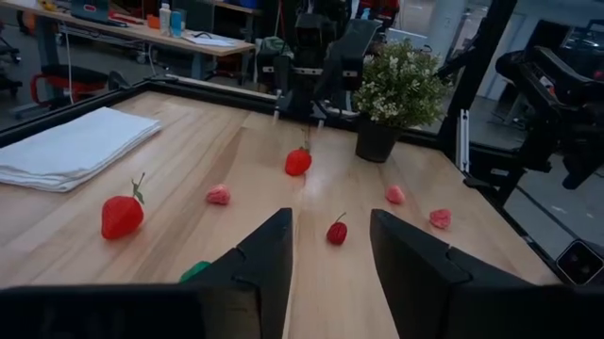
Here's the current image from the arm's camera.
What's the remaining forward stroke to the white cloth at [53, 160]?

Around 25.3 cm

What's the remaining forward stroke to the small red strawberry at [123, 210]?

Around 16.5 cm

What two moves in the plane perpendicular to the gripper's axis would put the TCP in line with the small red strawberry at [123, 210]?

Left by 18.5 cm, down by 7.9 cm

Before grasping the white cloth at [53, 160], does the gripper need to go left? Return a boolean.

True

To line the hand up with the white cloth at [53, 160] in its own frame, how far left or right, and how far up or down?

Left by 31.7 cm, down by 5.6 cm

